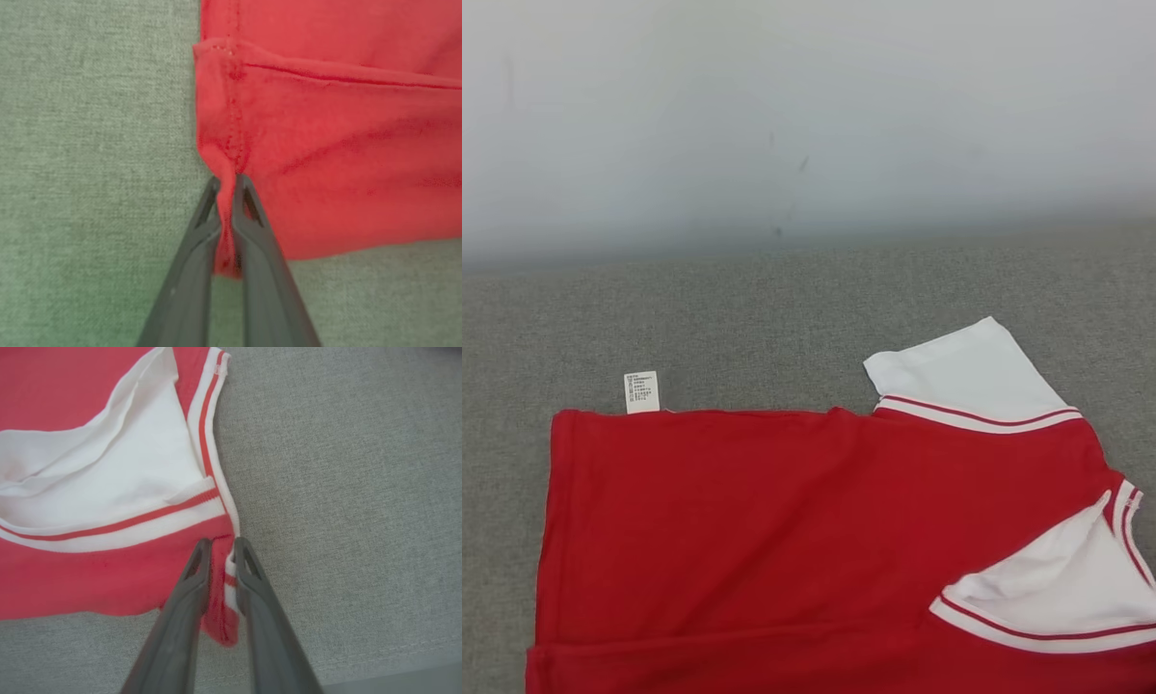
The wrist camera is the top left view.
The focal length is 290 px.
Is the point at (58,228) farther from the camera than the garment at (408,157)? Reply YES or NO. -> NO
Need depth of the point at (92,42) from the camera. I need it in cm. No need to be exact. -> From where the picture was taken, the point at (92,42) is about 12 centimeters away.
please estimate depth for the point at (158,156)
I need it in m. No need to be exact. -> Looking through the camera, the point at (158,156) is about 0.11 meters away.
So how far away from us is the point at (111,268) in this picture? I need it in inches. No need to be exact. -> The depth of the point at (111,268) is 4 inches.
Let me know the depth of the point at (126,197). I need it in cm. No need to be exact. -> From where the picture was taken, the point at (126,197) is about 10 centimeters away.
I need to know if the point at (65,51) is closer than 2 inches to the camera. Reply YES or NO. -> NO
